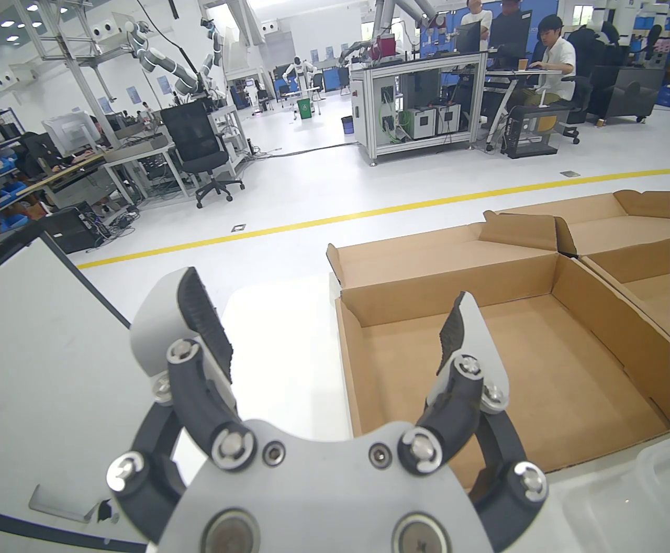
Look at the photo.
Query: Estimate the true distance between the surface at 275,37 and the surface at 374,108. No need to be exact. Reply in plain English.
Result: The estimated distance from the surface at 374,108 to the surface at 275,37 is 4.6 meters.
Query: I'd like the distance from the camera to the surface at 374,108. No need to be exact. Reply in plain English.
Result: The surface at 374,108 appears at a camera distance of 2.5 meters.
Query: What is the distance between the surface at 113,105 and the surface at 389,209, measured point to point? No need to be exact. Reply in plain English.
Result: The vector from the surface at 113,105 to the surface at 389,209 has a length of 4.4 meters.
Query: The surface at 275,37 farther than the surface at 147,364 by? No need to be exact. Reply in plain English.
Result: The surface at 275,37 is farther from the camera than the surface at 147,364 by 5.1 meters.
Query: How far does the camera sit from the surface at 389,209? No need to be exact. Reply in plain English.
Result: Seen from the camera, the surface at 389,209 lies at a depth of 2.1 meters.
Query: quick q: the surface at 275,163 under 3 meters from the cam?
Result: no
Query: Is the surface at 595,390 more in the foreground than the surface at 113,105?
Result: yes
